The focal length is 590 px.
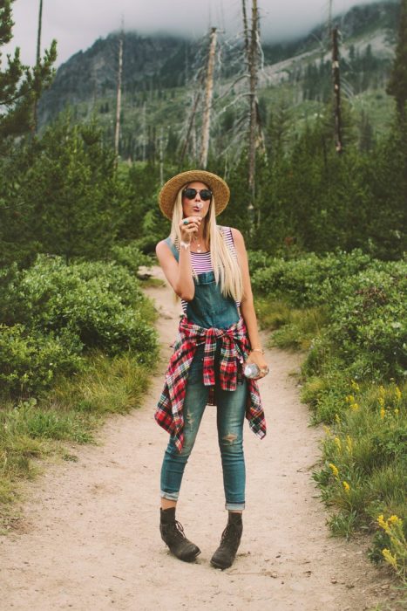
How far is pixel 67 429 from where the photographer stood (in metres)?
5.91

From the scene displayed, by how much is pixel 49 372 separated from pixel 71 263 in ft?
20.6

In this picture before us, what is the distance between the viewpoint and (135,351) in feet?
28.4

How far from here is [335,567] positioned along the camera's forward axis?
3668mm

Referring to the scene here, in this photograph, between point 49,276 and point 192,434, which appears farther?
point 49,276

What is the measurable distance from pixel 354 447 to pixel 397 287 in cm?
453

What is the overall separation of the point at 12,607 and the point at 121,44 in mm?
33448

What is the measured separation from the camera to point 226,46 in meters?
20.9

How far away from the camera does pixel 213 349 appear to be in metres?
3.55

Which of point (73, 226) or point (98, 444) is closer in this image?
point (98, 444)

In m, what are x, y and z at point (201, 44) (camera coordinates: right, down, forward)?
(-0.06, -9.41, 21.39)

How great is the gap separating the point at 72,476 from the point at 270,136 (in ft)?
176

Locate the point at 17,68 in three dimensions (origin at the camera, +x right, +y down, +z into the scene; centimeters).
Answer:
(-190, -242, 605)

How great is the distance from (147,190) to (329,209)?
1919 cm

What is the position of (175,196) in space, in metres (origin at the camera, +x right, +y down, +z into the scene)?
(-0.18, -0.68, 3.72)

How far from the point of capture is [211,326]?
3.59 metres

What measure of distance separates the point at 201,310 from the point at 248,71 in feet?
53.4

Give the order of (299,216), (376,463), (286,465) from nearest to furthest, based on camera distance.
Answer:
(376,463)
(286,465)
(299,216)

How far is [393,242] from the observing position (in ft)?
44.0

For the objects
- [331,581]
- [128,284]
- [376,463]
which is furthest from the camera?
[128,284]

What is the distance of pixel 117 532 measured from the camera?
4.28 meters

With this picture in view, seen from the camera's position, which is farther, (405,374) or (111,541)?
(405,374)

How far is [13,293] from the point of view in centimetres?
642
